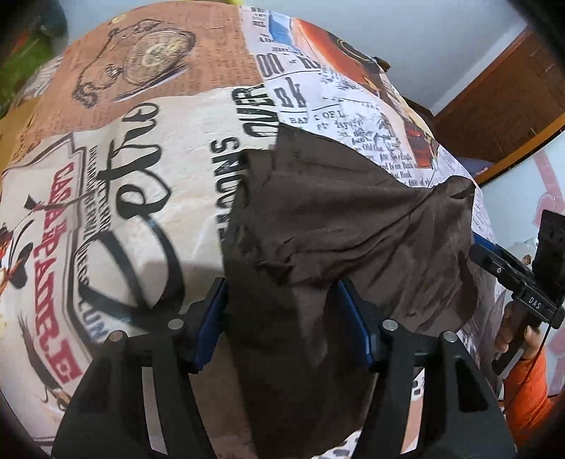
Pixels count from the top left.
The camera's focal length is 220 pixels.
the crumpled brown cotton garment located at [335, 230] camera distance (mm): 133
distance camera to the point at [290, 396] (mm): 91
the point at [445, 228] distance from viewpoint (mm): 153
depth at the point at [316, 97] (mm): 217
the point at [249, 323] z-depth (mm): 108
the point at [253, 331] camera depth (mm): 107
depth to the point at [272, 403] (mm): 90
